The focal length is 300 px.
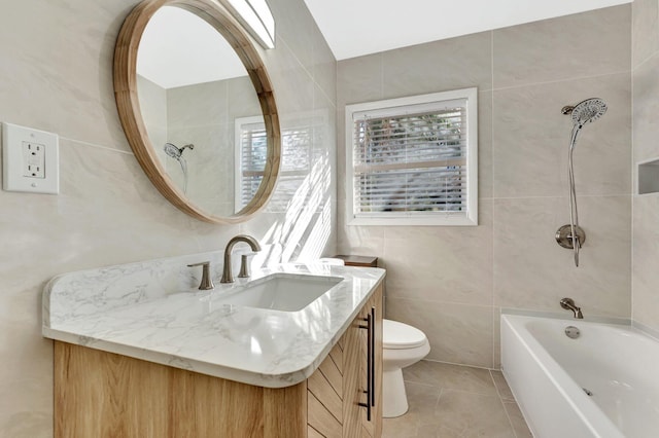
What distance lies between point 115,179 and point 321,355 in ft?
2.25

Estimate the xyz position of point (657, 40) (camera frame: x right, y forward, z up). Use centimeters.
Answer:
(179, 164, 98)

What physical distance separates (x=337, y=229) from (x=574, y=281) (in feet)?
5.41

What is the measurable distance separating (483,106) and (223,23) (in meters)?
1.79

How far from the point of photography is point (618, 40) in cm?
189

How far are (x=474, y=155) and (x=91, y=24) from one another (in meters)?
2.13

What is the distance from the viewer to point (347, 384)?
77cm

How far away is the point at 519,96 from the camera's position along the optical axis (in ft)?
6.75

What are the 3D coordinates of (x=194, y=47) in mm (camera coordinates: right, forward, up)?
(-458, 1019, 580)

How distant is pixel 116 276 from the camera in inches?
30.0

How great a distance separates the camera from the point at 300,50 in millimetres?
1818

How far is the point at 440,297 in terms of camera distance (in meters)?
2.22

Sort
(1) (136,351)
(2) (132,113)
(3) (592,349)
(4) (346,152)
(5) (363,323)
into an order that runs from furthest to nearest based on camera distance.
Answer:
(4) (346,152) > (3) (592,349) > (5) (363,323) > (2) (132,113) > (1) (136,351)

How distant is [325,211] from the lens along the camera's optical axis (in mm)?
2221

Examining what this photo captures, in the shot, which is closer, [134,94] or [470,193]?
[134,94]

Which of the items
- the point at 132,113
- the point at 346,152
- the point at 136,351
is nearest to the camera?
the point at 136,351

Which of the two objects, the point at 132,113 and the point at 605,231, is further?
the point at 605,231

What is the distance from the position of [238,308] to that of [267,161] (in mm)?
808

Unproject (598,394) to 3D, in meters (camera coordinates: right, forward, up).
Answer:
(1.44, 1.61, -0.94)

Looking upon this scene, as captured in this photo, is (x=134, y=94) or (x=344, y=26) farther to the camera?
(x=344, y=26)

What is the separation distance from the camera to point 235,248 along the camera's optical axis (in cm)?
122

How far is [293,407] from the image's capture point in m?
0.49

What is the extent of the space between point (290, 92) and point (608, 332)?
2323mm
